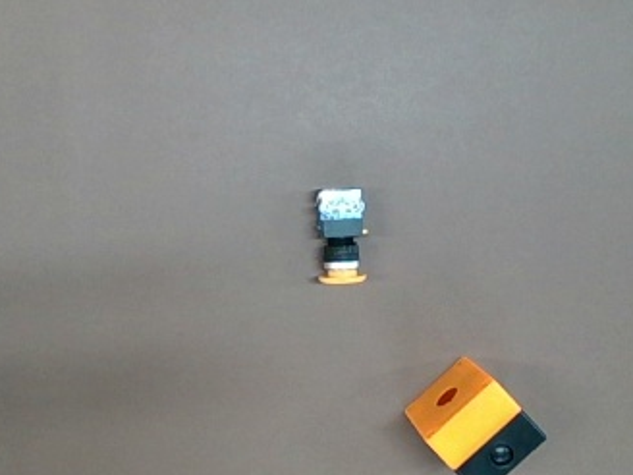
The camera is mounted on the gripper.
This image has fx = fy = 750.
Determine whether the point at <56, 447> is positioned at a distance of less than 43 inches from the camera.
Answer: Yes.
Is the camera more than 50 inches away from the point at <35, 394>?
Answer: No.
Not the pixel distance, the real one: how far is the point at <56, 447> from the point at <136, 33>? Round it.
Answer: ~14 inches.
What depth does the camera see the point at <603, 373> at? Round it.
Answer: ~26 inches.
